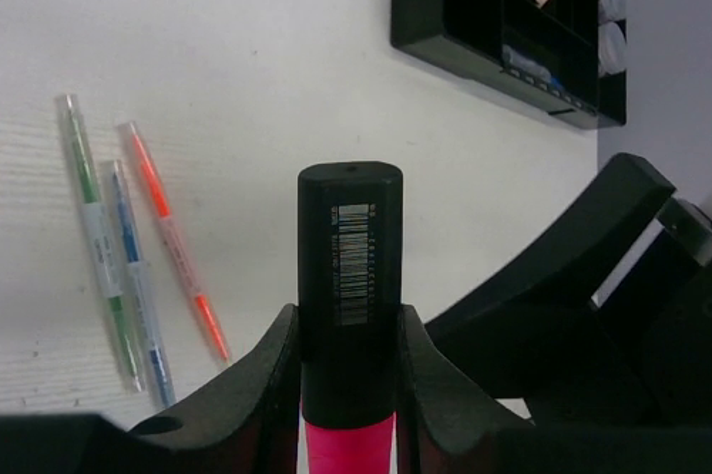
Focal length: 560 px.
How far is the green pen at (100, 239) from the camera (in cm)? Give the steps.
Actual size ≈ 15.3 cm
Edge pixels: (65, 94), (138, 390)
Apparent size = √((138 − 65)² + (390 − 94)²) = 305 px
Depth = focal length × actual size / apparent size = 560 × 15.3 / 305 = 28.1 cm
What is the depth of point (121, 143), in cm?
28.5
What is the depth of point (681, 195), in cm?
70.6
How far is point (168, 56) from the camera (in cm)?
30.4
